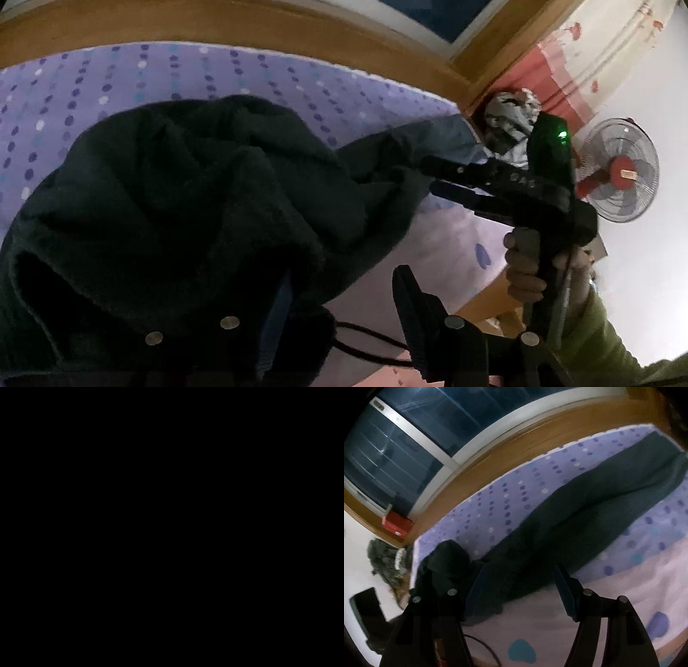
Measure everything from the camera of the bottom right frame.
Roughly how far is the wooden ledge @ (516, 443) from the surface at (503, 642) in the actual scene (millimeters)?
379 millimetres
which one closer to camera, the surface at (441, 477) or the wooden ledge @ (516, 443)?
the wooden ledge @ (516, 443)
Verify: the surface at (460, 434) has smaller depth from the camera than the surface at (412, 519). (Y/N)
Y
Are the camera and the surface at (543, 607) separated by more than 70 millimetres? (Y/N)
Y
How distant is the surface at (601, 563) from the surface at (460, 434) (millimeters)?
469 millimetres
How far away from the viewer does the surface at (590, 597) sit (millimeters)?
65 millimetres
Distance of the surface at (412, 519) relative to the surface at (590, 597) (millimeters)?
924 millimetres
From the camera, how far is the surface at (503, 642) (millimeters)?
128 millimetres
